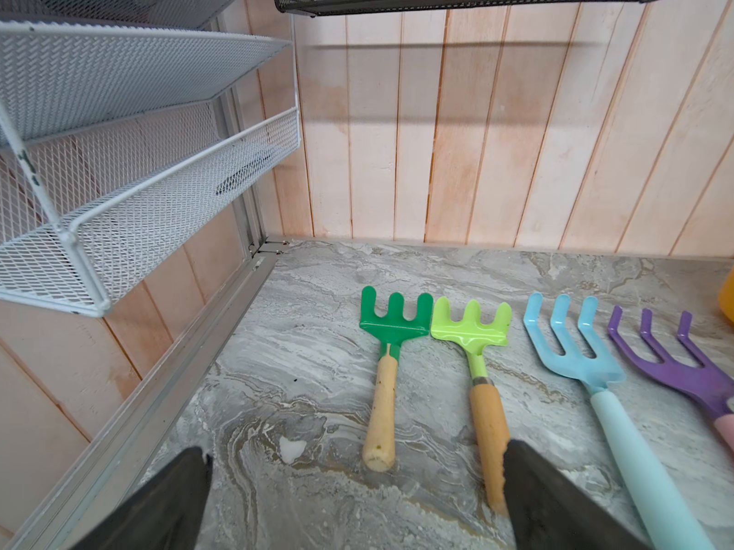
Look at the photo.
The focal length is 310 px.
Estimate the camera's range to pixel [175, 70].
[a] 234 mm
[b] 503 mm
[a]
Estimate the camera's range to pixel [210, 179].
[a] 243 mm
[b] 137 mm
[a]
Estimate the camera's range to pixel [119, 92].
[a] 124 mm
[b] 214 mm
[b]
Estimate the camera's range to pixel [696, 406].
[a] 255 mm
[b] 159 mm
[a]
Estimate the camera's range to pixel [542, 485].
[a] 420 mm
[b] 75 mm
[c] 134 mm
[d] 237 mm
[b]
Estimate the camera's range to pixel [239, 84].
[a] 421 mm
[b] 257 mm
[a]
Depth of pixel [504, 59] from the viewer?
[a] 1650 mm
[b] 789 mm
[c] 377 mm
[d] 180 mm
[c]
